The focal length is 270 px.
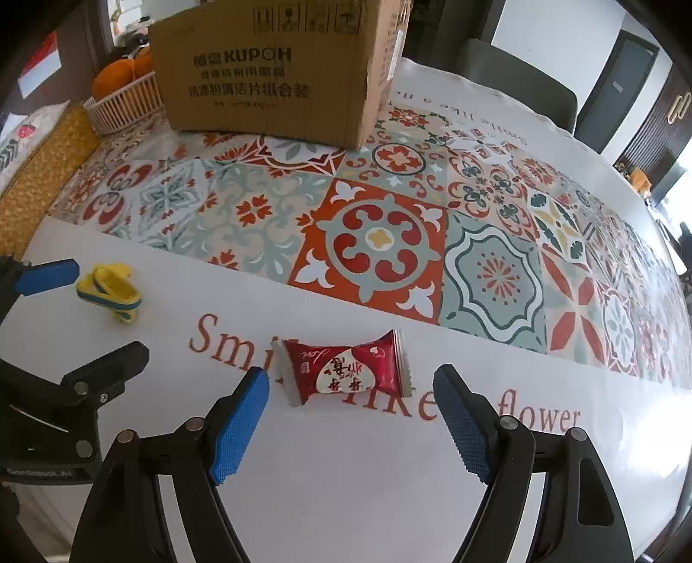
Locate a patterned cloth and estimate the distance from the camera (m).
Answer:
[381, 243], 0.173 m

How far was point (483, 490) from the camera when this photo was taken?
0.11 metres

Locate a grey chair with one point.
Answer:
(519, 82)

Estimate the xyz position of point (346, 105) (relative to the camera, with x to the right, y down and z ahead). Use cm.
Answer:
(-0.3, -14.9, 16.8)

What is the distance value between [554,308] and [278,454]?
0.22 m

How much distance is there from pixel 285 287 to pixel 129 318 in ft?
0.35

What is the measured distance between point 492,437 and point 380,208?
164 mm

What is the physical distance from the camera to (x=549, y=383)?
14.1 cm

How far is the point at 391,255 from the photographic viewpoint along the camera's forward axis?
0.17 meters

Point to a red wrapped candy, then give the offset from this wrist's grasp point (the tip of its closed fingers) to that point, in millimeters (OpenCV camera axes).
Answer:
(346,368), offset (-3, -4, -10)

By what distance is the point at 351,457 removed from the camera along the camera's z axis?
0.390 ft

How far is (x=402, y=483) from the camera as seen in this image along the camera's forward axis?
0.375 feet

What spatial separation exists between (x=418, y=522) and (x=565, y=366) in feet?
0.49

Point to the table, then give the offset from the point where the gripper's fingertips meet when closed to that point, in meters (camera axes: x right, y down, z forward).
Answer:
(310, 299), offset (-0.024, -0.035, 0.023)

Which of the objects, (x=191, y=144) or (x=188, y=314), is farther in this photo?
(x=191, y=144)

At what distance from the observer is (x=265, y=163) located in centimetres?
20.0

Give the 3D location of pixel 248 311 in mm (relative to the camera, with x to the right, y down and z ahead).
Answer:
(-58, 7, 146)

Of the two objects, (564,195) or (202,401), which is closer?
(202,401)

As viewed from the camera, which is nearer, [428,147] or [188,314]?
[188,314]

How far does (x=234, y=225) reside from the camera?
17.0cm

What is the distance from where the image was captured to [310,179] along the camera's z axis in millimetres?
192
